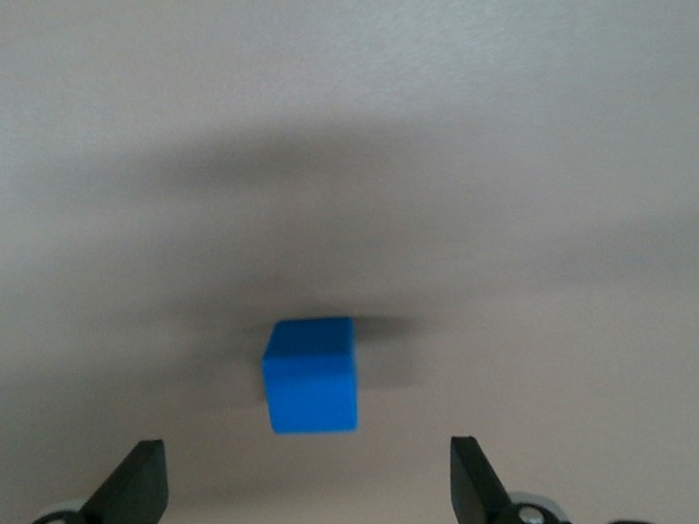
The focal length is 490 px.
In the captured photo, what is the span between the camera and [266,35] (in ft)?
0.83

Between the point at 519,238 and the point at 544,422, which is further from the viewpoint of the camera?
the point at 544,422

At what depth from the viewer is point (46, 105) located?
26.7cm

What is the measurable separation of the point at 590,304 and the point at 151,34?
29.5cm

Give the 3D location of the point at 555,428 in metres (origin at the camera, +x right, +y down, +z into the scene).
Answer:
(0.139, 0.112, 0.325)

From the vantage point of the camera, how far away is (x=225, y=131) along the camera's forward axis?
270 mm

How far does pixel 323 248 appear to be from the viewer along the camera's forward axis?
0.952 feet

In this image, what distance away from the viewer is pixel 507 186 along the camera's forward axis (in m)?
0.28

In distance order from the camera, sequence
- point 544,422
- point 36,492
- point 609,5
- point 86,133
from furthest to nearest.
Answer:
point 36,492, point 544,422, point 86,133, point 609,5

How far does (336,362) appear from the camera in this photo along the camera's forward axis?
10.23 inches

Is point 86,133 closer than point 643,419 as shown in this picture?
Yes

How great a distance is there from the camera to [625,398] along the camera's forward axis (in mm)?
317

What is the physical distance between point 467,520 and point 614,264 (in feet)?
0.70

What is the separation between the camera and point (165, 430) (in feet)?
1.09

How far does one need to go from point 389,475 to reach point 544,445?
0.11 metres

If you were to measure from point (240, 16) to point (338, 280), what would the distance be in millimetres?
154

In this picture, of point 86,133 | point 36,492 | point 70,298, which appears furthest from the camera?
point 36,492

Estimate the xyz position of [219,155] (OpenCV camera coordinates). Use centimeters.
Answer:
(-7.4, -6.0, 27.4)

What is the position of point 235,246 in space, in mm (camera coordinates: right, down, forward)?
(-69, -9, 291)

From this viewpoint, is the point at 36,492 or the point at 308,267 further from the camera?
the point at 36,492

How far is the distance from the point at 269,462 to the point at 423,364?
132 mm

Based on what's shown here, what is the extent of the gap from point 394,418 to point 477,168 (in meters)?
0.17

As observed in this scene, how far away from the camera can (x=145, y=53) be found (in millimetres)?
257
